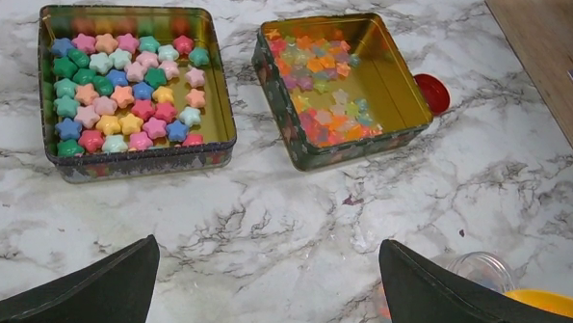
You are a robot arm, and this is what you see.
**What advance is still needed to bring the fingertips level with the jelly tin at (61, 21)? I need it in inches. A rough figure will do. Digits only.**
12

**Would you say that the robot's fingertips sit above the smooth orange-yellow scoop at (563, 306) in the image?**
yes

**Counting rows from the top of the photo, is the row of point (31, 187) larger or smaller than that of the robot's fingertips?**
smaller

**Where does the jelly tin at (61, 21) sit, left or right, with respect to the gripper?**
left

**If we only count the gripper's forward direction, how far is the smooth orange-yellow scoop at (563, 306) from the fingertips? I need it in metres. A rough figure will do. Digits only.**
0.03

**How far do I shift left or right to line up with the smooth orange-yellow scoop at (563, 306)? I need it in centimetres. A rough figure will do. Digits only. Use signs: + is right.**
21

